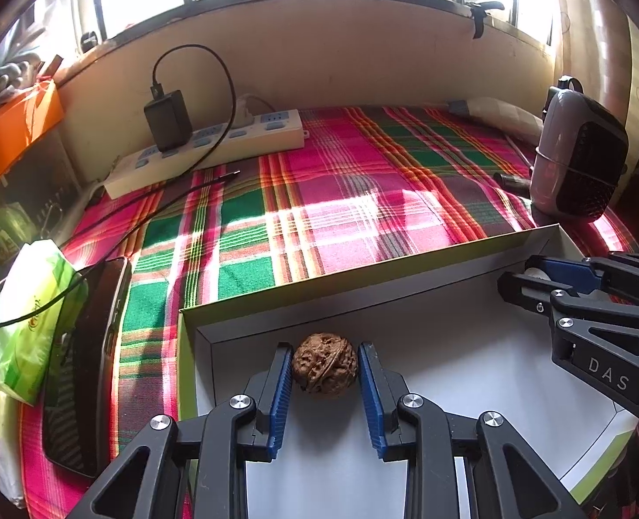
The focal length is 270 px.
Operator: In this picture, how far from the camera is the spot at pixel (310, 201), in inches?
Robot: 8
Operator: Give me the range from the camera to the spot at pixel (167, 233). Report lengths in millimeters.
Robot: 197
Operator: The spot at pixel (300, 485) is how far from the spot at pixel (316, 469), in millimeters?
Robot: 10
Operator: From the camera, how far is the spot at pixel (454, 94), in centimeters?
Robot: 36
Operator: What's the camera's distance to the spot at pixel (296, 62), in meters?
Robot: 0.31
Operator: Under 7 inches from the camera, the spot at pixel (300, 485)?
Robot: yes
